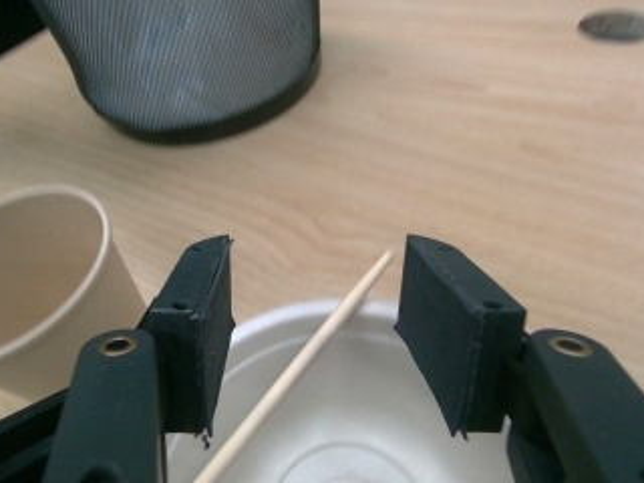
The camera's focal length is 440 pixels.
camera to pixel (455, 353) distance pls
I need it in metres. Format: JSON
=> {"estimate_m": 0.081}
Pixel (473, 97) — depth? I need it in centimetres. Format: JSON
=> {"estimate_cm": 30.3}
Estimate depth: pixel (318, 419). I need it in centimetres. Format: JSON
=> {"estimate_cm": 17.1}
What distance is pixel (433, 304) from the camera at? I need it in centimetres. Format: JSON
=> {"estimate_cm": 8.9}
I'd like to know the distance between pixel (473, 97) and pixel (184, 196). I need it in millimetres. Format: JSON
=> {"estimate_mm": 203}
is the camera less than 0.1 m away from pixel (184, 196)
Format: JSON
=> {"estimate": false}
